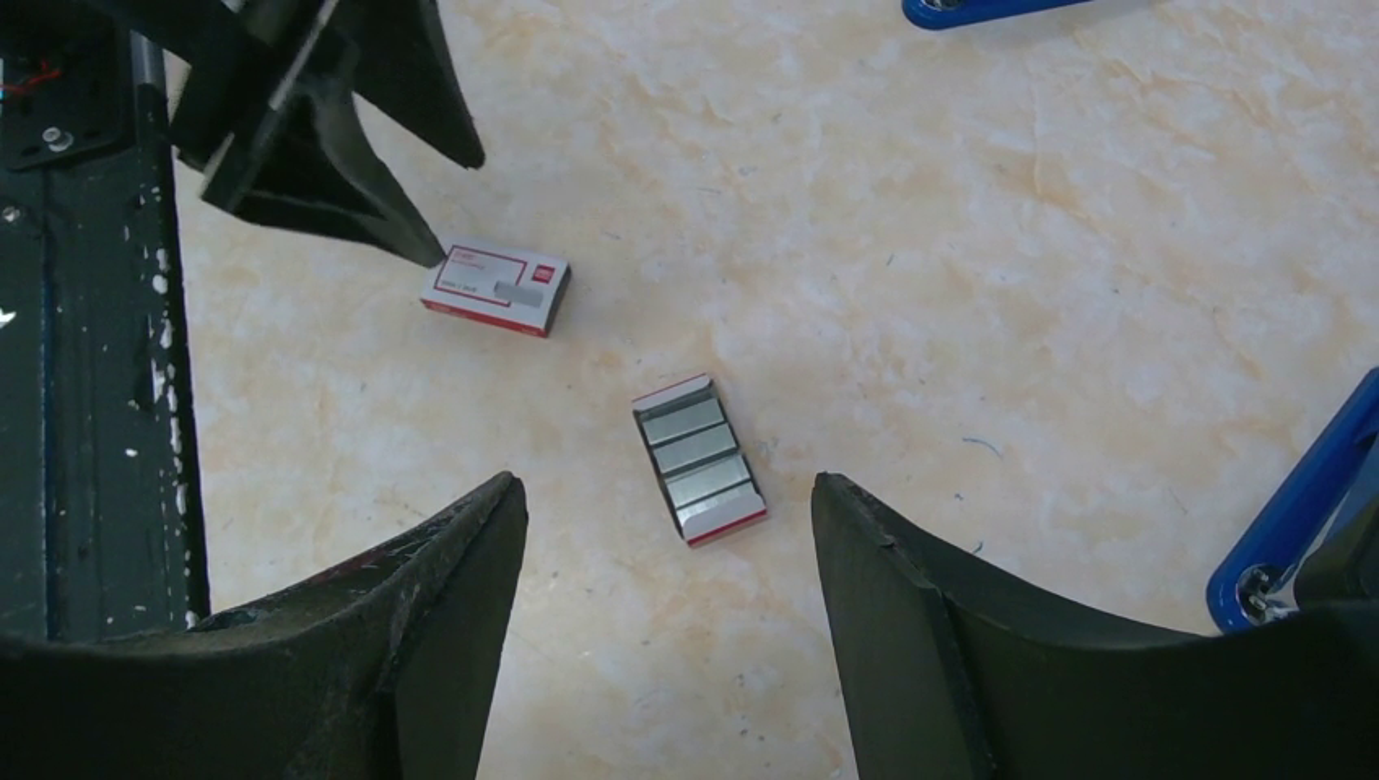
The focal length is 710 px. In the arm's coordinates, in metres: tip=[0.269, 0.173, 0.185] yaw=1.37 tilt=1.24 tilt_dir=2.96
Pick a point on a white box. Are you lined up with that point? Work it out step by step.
White box: pixel (495, 285)
Going straight down, the gripper lands at: (690, 582)
Error right in the image ≈ -0.099 m
Error up in the image ≈ 0.144 m
Image right, in the arm's axes = (cos(yaw), sin(yaw)) = (cos(1.37), sin(1.37)) = (0.199, 0.980)
Image up, in the arm's axes = (-sin(yaw), cos(yaw)) = (-0.980, 0.199)
Move = error right × image right + error up × image up = -0.099 × (0.199, 0.980) + 0.144 × (-0.980, 0.199) = (-0.161, -0.068) m
New position = tip + move = (0.269, 0.173) + (-0.161, -0.068) = (0.108, 0.105) m
Length of the move = √((-0.161)² + (-0.068)²) = 0.175 m
Lined up (within 0.02 m)? 0.175 ≥ 0.02, so no
